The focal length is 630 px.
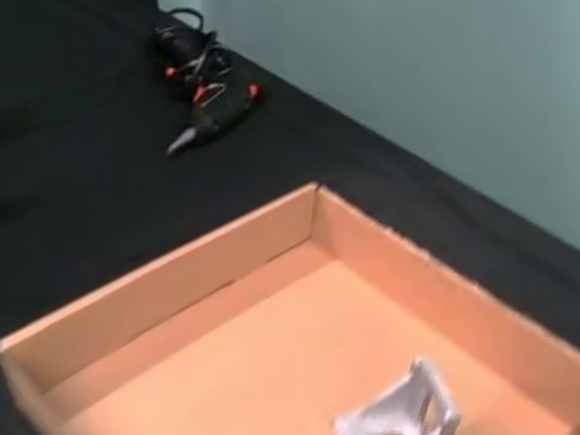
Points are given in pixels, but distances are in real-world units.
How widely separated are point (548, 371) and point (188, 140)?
283 mm

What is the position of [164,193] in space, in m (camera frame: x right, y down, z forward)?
(-0.085, -0.016, 0.425)

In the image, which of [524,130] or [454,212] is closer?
[454,212]

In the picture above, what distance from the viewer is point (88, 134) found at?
473mm

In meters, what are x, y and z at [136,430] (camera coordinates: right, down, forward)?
(-0.070, 0.097, 0.277)

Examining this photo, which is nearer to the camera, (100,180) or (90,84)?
(100,180)

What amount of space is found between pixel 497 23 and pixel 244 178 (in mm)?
402

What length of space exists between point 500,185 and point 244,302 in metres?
0.52

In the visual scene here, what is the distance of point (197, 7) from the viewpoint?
109.1 centimetres

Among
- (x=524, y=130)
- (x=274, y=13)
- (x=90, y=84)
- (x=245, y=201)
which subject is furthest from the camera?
(x=274, y=13)

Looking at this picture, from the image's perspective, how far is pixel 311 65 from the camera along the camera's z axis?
0.95 meters

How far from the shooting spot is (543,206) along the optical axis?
0.74 m

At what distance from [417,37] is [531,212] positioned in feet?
0.81

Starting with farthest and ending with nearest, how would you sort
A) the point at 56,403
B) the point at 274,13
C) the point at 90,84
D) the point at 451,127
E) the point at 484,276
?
the point at 274,13 → the point at 451,127 → the point at 90,84 → the point at 484,276 → the point at 56,403

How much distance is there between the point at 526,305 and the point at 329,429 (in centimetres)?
15.4

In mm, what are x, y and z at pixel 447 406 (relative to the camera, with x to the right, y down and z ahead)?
(64, 77, 255)

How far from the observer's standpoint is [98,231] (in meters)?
0.39

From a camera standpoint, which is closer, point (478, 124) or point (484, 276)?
point (484, 276)

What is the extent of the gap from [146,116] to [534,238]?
11.73 inches

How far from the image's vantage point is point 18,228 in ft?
1.25

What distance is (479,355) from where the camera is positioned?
33.3 cm

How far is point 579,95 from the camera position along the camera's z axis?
66.5 centimetres

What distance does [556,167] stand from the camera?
71.2 cm
